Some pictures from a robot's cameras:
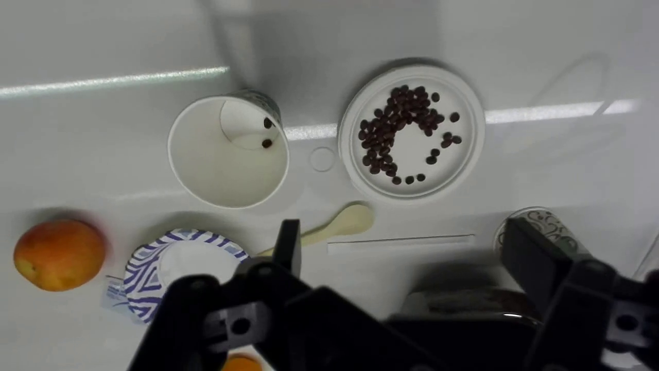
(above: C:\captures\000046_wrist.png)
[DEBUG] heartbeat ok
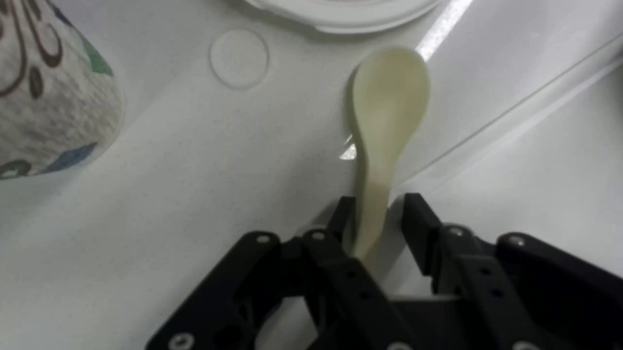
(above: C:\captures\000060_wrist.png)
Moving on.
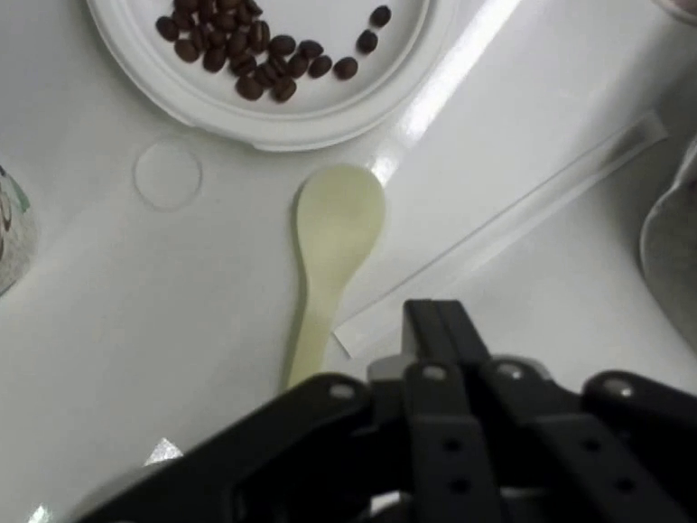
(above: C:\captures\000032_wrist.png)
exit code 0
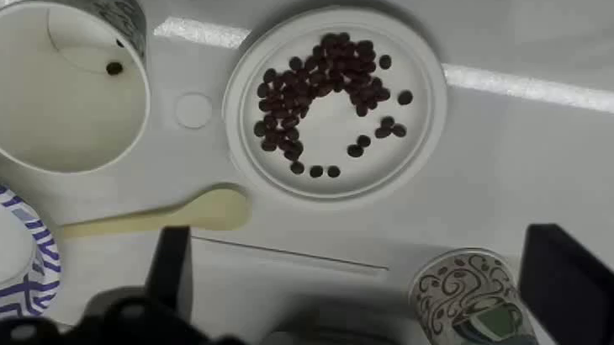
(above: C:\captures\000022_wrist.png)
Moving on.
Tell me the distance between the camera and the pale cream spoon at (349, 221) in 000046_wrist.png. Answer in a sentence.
The distance from the camera to the pale cream spoon at (349, 221) in 000046_wrist.png is 0.429 m.
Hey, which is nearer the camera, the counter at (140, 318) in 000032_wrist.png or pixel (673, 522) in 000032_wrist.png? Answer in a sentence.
Of the counter at (140, 318) in 000032_wrist.png and pixel (673, 522) in 000032_wrist.png, the lower depth value goes to pixel (673, 522) in 000032_wrist.png.
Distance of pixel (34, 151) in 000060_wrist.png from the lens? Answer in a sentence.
The depth at pixel (34, 151) in 000060_wrist.png is 0.104 m.
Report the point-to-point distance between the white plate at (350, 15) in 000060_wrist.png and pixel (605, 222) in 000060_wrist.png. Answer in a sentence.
The white plate at (350, 15) in 000060_wrist.png and pixel (605, 222) in 000060_wrist.png are 0.167 m apart.
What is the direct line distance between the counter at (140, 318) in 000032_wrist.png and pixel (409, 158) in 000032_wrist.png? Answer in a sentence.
The vector from the counter at (140, 318) in 000032_wrist.png to pixel (409, 158) in 000032_wrist.png has a length of 0.130 m.
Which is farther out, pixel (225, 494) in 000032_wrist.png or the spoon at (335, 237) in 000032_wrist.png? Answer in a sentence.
Seen from the camera, of pixel (225, 494) in 000032_wrist.png and the spoon at (335, 237) in 000032_wrist.png the further one is the spoon at (335, 237) in 000032_wrist.png.
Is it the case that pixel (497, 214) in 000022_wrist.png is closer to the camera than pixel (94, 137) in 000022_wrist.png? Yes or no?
no
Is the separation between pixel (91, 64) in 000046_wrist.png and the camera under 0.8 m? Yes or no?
yes
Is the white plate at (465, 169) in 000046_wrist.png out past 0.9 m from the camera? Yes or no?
no
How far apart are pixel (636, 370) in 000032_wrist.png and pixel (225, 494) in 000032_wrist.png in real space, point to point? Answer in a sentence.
The distance from pixel (636, 370) in 000032_wrist.png to pixel (225, 494) in 000032_wrist.png is 0.262 m.
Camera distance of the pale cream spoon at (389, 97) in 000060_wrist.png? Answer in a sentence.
The image puts the pale cream spoon at (389, 97) in 000060_wrist.png at a depth of 0.166 m.
